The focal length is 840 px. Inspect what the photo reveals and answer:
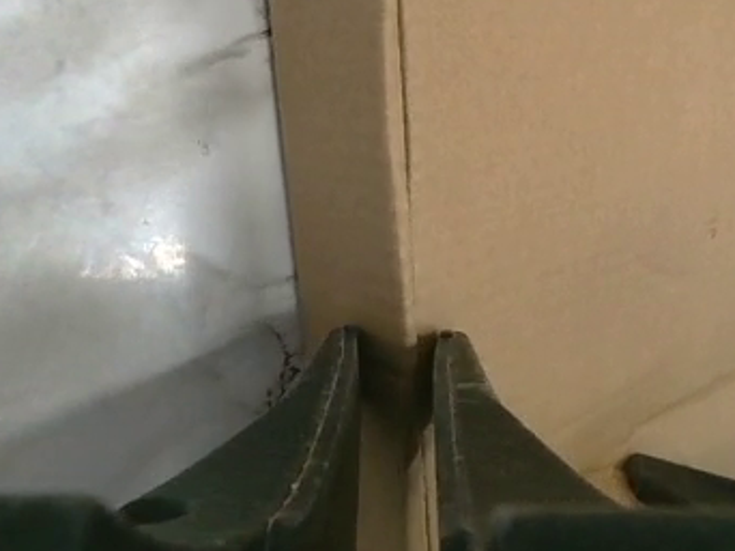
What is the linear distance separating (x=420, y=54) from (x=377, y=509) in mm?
80

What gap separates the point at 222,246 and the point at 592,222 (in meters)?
0.08

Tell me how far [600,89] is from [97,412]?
0.11 metres

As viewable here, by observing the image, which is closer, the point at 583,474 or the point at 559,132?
the point at 559,132

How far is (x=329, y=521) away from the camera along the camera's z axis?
0.09 metres

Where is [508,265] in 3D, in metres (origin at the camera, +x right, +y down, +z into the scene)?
(0.027, -0.002, 0.158)

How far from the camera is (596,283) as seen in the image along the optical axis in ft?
0.59

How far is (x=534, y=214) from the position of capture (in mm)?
161

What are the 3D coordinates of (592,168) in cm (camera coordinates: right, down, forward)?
(4.7, -2.2, 17.2)

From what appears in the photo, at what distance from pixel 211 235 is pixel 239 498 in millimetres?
77

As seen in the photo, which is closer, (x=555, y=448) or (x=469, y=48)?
(x=469, y=48)

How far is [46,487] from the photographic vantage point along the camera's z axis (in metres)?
0.14

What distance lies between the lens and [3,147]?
4.90 inches

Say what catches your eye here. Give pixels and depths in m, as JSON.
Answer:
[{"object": "paper box", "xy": [604, 149], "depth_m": 0.174}]

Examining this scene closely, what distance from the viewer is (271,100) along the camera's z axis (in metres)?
0.15

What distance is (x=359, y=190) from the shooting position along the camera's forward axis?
0.466ft

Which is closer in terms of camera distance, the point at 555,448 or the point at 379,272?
the point at 379,272

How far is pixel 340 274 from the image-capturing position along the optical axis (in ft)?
0.49
